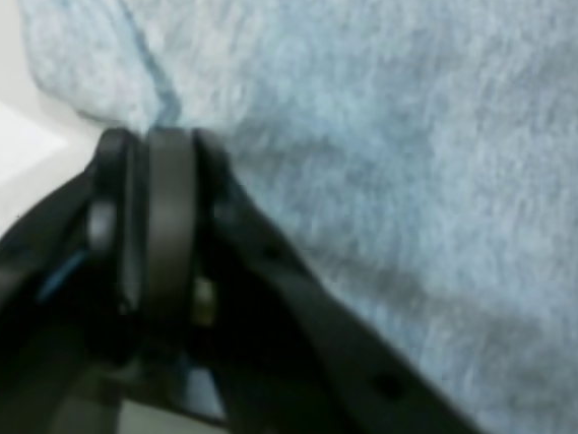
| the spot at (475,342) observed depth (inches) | 5.9 |
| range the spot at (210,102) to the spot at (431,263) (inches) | 2.6 |
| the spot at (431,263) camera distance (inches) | 5.7 |
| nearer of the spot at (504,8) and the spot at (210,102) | spot at (210,102) |
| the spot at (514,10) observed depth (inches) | 5.8 |
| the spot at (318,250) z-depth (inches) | 5.3 |
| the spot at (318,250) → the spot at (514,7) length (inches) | 3.0 |
